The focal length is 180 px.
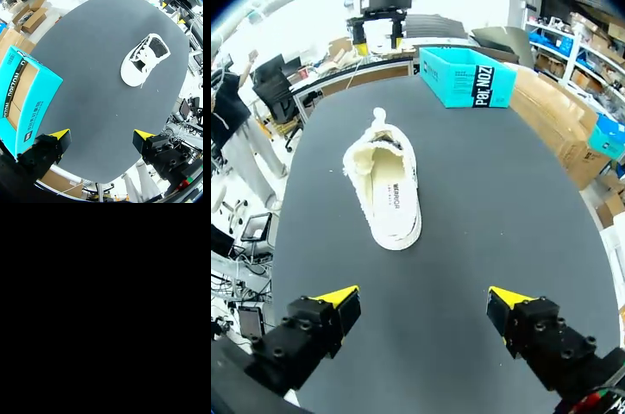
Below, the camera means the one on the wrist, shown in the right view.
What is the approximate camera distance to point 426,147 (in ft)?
1.246

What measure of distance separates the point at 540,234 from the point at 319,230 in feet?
1.302

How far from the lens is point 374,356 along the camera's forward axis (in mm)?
183

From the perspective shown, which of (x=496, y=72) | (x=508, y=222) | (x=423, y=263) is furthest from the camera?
(x=496, y=72)

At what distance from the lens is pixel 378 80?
1225 millimetres

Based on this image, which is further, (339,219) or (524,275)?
(339,219)

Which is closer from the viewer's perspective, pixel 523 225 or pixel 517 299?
pixel 517 299

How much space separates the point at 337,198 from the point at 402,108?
0.334 m

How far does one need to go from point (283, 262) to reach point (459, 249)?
31.8 cm

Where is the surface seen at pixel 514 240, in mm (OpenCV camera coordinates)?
(157, 54, 263)

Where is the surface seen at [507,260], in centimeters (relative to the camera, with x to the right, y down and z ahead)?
(13.9, 8.0, 24.8)

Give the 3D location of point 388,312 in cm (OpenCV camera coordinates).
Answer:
(-4.1, 14.6, 21.9)

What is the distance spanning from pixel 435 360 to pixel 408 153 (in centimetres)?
28.6

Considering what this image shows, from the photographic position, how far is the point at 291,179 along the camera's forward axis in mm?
366

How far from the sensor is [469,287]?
0.232 m

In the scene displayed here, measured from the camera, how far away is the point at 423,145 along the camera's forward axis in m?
0.385

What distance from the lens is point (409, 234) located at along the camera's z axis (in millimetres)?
253

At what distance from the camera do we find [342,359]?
0.178m

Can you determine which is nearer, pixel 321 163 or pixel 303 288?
pixel 303 288

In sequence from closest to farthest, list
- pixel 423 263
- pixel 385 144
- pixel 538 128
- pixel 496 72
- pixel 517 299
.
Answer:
pixel 517 299 → pixel 385 144 → pixel 423 263 → pixel 496 72 → pixel 538 128

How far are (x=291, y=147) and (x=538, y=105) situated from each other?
2.389 m

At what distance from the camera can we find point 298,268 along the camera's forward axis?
254 millimetres

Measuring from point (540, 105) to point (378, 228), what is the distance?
35.22 inches
